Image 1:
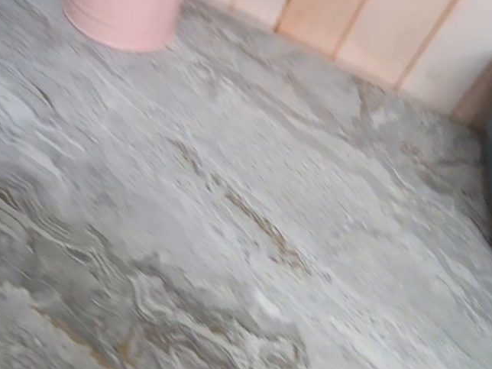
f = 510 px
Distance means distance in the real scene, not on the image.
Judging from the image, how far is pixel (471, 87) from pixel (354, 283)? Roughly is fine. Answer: Around 28 centimetres
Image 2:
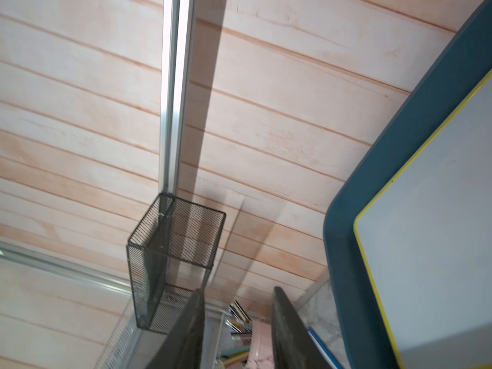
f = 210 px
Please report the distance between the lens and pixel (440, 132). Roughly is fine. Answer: Around 27 centimetres
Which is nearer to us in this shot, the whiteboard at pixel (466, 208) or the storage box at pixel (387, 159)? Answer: The whiteboard
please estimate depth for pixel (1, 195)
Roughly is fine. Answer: Around 51 centimetres
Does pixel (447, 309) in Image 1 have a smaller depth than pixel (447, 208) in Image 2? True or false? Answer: False
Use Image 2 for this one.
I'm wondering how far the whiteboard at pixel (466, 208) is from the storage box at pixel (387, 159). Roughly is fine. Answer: Around 11 centimetres
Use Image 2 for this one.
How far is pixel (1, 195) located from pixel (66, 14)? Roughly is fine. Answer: Around 51 centimetres
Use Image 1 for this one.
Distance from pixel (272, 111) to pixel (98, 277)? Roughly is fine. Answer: Around 19 centimetres
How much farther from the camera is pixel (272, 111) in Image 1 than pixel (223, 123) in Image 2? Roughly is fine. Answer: 5 centimetres
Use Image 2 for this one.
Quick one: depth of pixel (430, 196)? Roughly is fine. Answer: Around 27 centimetres
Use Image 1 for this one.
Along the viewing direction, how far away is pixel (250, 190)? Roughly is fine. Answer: Around 34 centimetres
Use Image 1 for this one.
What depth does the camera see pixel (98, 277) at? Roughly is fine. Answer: Around 26 centimetres
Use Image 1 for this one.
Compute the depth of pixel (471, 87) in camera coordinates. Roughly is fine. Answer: Around 51 centimetres
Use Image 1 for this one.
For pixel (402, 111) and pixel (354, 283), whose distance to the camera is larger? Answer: Pixel (402, 111)
